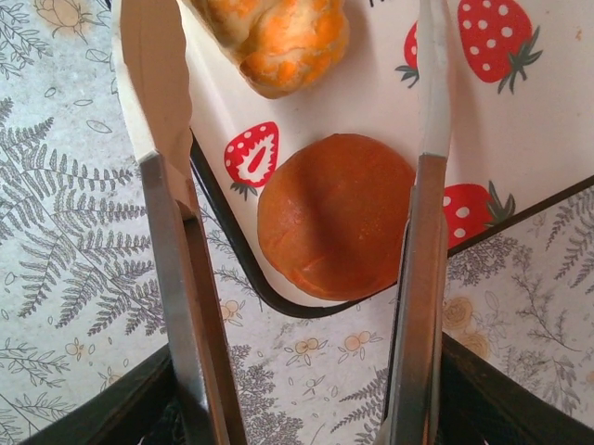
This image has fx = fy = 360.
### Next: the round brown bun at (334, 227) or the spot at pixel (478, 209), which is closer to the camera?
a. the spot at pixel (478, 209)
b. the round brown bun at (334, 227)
b

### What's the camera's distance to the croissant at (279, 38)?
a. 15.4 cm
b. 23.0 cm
a

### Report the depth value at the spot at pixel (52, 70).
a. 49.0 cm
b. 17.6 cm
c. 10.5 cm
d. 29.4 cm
b

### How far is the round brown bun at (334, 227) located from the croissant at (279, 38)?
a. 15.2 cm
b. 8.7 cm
b

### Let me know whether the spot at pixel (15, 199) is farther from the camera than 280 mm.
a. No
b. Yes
a

